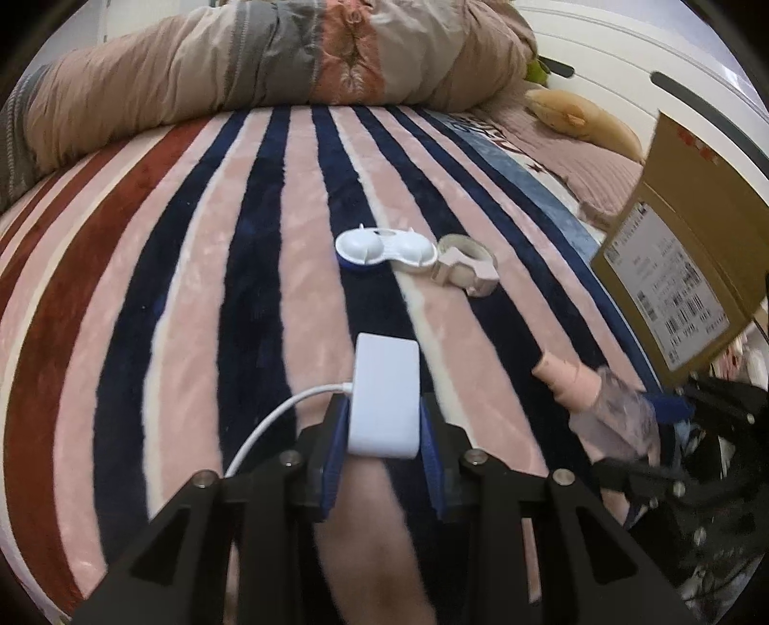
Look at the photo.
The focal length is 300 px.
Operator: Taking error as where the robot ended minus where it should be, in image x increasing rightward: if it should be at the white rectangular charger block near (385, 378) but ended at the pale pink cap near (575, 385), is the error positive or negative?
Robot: positive
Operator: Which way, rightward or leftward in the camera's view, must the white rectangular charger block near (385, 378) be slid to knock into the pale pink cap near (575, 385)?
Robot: rightward
